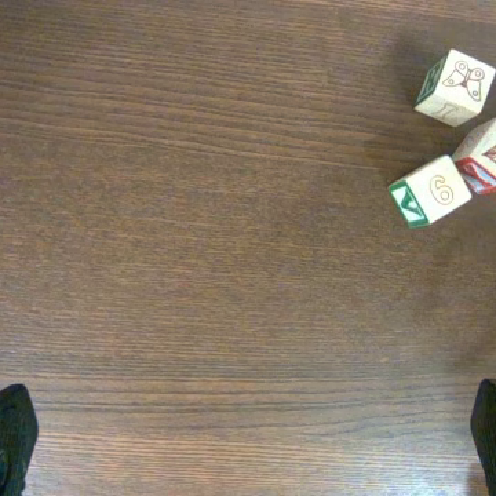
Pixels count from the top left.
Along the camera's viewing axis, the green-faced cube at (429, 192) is 256 millimeters out.
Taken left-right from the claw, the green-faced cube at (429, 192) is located 99 millimeters to the right.
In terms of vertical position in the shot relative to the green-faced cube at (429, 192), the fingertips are further down.
